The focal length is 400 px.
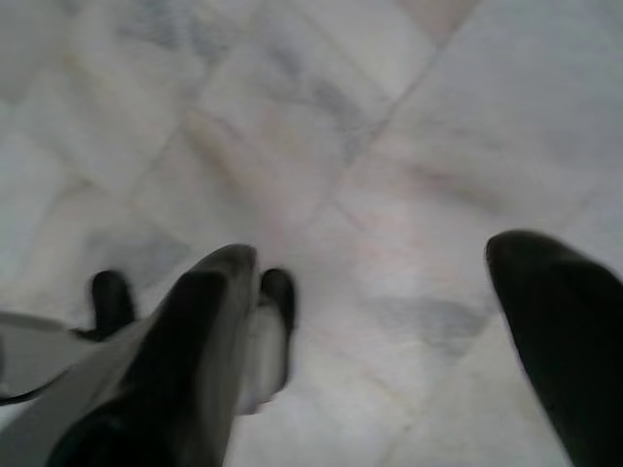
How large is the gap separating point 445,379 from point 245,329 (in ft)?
2.077

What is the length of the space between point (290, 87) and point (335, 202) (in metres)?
0.204

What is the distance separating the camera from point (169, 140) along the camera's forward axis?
661 mm

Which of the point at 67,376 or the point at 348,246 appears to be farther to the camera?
the point at 348,246

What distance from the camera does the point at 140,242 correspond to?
0.665 metres

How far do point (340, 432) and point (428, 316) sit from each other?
9.36 inches

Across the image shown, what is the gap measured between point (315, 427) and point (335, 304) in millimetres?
206

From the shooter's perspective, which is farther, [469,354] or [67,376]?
[469,354]

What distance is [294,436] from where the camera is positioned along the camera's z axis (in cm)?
64.3

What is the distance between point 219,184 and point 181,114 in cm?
13.5

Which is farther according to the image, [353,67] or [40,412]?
[353,67]

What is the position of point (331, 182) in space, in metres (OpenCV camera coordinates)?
(0.034, -0.077, 0.641)

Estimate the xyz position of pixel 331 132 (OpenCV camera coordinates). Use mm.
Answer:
(34, -158, 640)

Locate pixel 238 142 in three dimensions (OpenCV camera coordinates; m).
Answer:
(-0.119, -0.145, 0.651)

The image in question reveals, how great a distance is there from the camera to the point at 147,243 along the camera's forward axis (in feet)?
2.178

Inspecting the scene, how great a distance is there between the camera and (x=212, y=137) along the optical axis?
654mm

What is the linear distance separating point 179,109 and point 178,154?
75 mm

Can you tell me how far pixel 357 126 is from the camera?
0.637 meters

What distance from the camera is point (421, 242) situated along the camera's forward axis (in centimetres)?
63.1

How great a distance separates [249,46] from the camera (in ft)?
2.123

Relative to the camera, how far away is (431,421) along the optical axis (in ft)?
2.073
